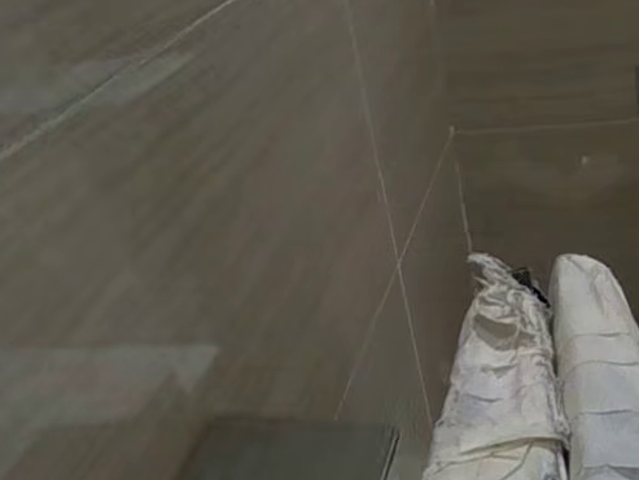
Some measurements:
Going straight from the surface at <149, 437> to the surface at <9, 114> covers 15.8 centimeters.
Going straight from the surface at <109, 361> to the surface at <60, 116> covers 10.4 centimeters.
Going straight from the surface at <108, 474> to the surface at <311, 436> covers 10.9 centimeters.
In this image, the depth of the surface at <311, 436> is roughly 44.3 centimeters.
From the viewpoint of this photo, the surface at <9, 114> is 34.1 centimeters away.
In this image, the depth of the surface at <329, 142> is roughly 68.3 centimeters.
Looking through the camera, the surface at <60, 116> is about 36.9 centimeters away.
The surface at <109, 361> appears at a camera distance of 38.5 centimeters.
